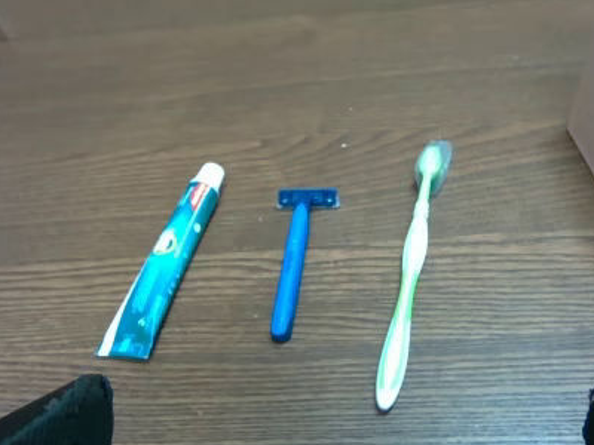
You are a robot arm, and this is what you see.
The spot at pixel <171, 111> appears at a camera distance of 17.9in.
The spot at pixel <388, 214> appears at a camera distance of 12.4in.
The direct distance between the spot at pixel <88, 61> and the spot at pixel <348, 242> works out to 16.2in.
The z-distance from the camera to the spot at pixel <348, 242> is 12.0in.
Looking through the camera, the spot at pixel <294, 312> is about 10.6in away.
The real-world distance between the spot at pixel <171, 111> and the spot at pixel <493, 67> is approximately 11.7in.
